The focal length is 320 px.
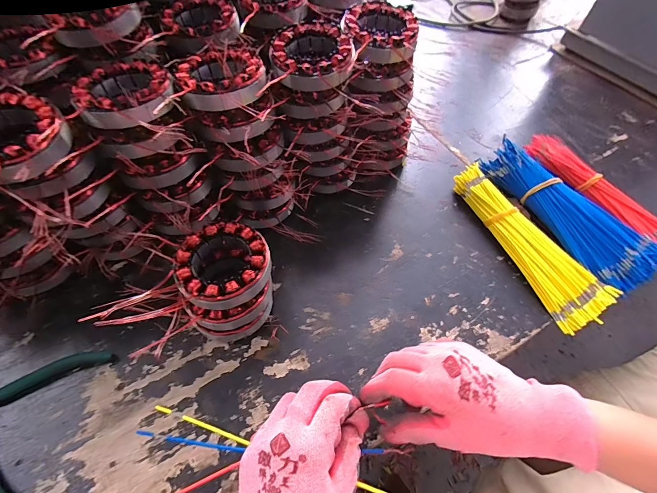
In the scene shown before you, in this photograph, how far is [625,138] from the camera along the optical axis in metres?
0.556

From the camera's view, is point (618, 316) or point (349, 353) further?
point (618, 316)

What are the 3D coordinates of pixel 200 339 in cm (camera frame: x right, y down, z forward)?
(-13.9, 10.2, 35.0)

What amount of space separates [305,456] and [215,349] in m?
0.170

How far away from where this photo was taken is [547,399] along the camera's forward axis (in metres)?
0.235

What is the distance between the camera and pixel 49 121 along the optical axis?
26.7cm

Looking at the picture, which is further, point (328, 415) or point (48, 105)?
point (48, 105)

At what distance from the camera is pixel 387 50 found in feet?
1.134

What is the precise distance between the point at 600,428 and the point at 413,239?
26.1cm

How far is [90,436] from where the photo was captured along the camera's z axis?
299 mm

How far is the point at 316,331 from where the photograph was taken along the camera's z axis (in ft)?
1.173

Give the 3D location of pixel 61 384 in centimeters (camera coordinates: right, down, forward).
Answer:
(-26.8, 13.9, 32.3)

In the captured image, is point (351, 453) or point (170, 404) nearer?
point (351, 453)

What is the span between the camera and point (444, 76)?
0.644m

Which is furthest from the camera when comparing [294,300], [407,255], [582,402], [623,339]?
[623,339]

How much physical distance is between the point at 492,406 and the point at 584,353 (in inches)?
37.41

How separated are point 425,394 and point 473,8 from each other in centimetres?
100.5

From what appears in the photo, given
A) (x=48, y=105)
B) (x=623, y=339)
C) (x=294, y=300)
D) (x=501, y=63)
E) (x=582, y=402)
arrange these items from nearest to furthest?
1. (x=582, y=402)
2. (x=48, y=105)
3. (x=294, y=300)
4. (x=501, y=63)
5. (x=623, y=339)

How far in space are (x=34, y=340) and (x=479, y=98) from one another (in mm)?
770

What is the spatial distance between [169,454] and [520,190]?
517 mm

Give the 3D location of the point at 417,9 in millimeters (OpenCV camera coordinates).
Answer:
(228, -609, 826)

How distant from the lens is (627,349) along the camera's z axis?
2.975 feet

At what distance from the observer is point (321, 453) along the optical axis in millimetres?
218
